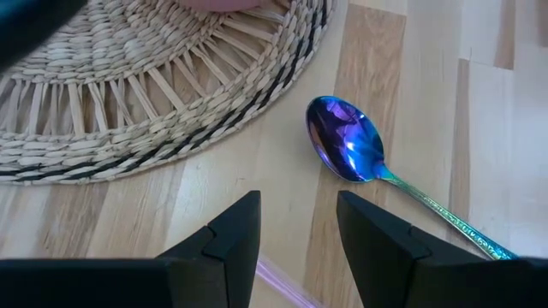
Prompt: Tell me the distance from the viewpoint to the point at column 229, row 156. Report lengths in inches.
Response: Roughly 7.1 in.

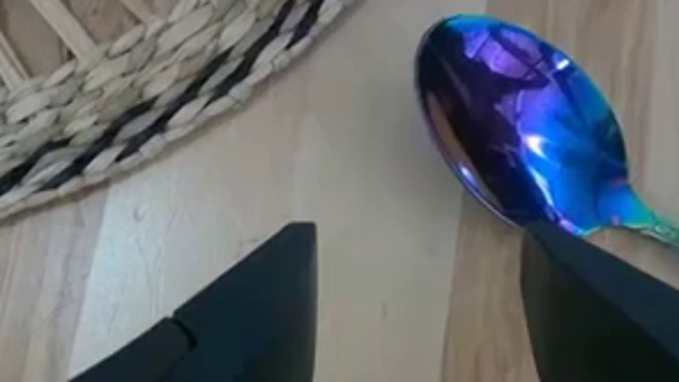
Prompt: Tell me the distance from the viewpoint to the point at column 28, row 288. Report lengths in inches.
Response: Roughly 7.0 in.

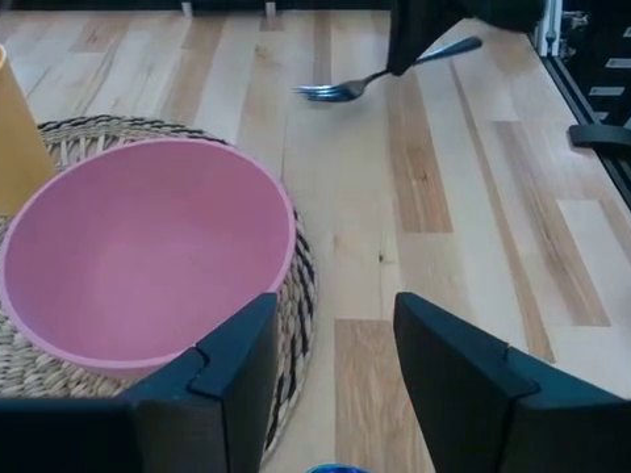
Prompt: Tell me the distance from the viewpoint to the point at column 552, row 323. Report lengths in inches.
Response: Roughly 10.9 in.

